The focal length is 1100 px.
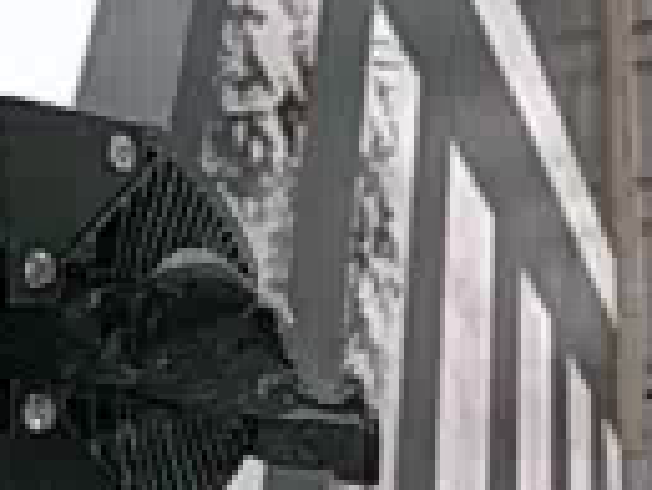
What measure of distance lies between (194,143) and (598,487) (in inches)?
162.07

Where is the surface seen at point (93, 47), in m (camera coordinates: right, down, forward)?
(-0.390, -0.344, 2.126)

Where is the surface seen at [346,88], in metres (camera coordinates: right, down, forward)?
(0.071, -0.432, 3.159)

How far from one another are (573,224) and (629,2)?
2.846m

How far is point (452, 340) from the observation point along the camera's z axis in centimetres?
372.6

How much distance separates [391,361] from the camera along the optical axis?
10.509 feet

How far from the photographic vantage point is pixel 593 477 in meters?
5.627

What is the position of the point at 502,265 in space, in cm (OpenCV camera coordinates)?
(72.2, 7.9, 446.3)

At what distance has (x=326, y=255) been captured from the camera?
288.5 centimetres

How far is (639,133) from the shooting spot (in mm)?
8451

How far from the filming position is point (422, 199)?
361.9 centimetres

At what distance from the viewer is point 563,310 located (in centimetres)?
547.3

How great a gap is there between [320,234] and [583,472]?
10.317 feet

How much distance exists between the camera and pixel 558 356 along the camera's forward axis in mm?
5195

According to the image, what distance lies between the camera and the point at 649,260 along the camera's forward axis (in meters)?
7.888
